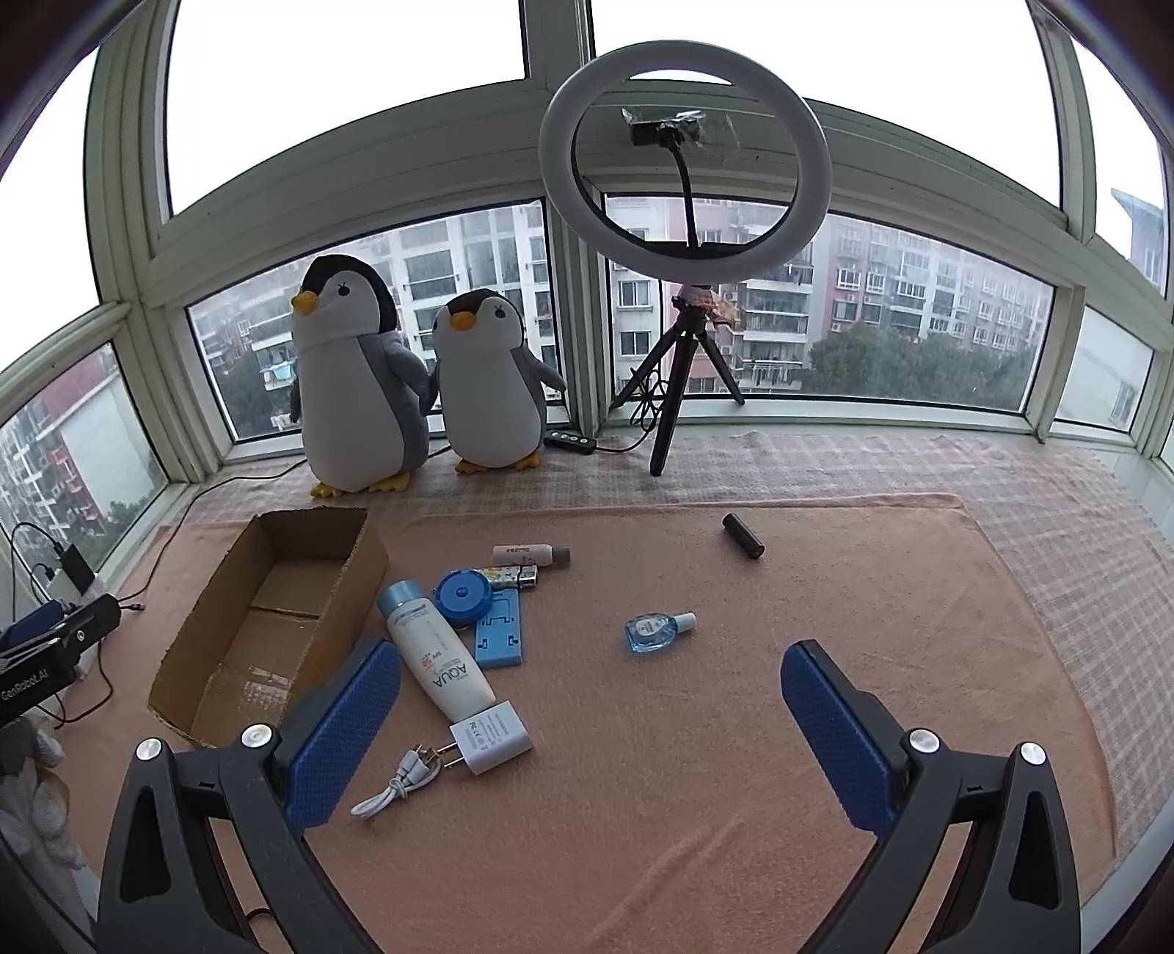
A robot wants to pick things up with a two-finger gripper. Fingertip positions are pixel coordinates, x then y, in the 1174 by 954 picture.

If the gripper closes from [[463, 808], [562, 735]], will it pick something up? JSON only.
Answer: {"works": false, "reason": "slips"}

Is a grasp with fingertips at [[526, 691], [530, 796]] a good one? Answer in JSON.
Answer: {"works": false, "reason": "slips"}

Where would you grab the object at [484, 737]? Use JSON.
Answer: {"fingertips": [[467, 792], [517, 695]]}

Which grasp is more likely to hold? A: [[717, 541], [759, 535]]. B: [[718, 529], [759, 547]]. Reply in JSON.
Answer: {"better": "A", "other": "slips"}

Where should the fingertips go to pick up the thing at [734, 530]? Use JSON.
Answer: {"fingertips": [[717, 548], [763, 533]]}

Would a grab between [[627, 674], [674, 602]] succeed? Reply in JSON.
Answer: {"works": true}

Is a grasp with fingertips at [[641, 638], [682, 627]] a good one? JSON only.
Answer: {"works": false, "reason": "too_narrow"}

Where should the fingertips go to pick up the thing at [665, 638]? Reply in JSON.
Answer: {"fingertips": [[649, 610], [674, 658]]}

